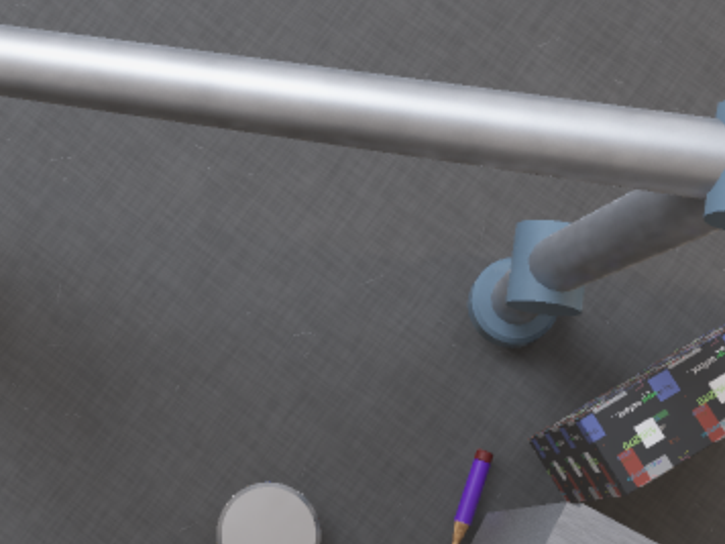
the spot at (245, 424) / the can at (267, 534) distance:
0.10 m
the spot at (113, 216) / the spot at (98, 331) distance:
0.10 m
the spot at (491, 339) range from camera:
1.31 m
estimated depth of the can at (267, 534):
1.25 m
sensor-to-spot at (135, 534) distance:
1.28 m
